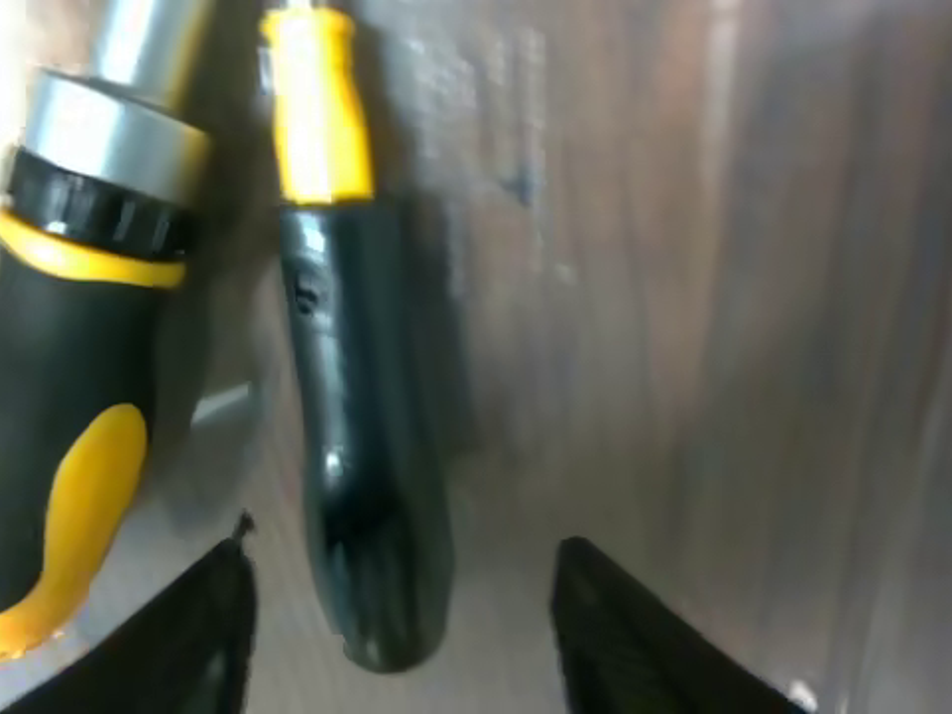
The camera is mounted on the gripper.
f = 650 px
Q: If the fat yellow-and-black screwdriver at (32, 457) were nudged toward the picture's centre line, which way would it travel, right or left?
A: right
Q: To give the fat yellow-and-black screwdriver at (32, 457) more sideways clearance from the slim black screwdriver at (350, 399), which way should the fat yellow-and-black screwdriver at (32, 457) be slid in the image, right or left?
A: left
